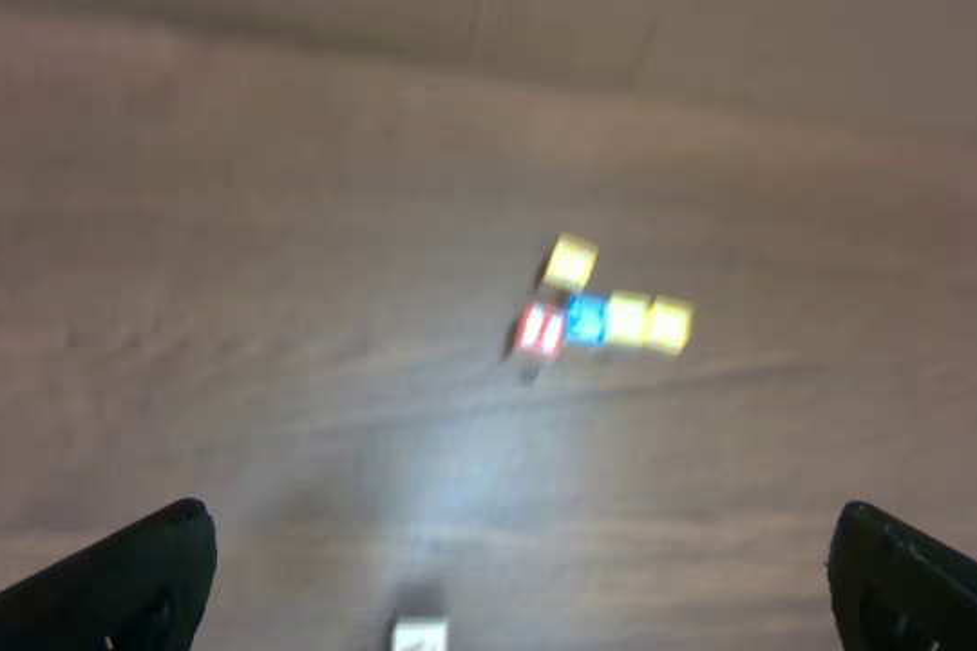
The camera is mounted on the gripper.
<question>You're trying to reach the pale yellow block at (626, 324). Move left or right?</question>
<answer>Right.</answer>
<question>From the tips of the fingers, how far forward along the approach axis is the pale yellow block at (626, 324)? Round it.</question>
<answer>31 cm.</answer>
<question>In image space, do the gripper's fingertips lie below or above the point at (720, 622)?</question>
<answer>Above.</answer>
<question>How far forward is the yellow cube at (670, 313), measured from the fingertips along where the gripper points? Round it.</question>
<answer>32 cm.</answer>
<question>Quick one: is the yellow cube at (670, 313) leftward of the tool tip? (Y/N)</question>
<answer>N.</answer>
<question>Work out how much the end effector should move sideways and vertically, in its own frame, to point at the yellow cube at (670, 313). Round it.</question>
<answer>11 cm to the right, then 11 cm down.</answer>
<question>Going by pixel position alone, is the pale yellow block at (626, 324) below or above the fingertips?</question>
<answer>Above.</answer>
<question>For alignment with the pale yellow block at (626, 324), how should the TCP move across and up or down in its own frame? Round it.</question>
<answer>8 cm to the right, then 11 cm down.</answer>
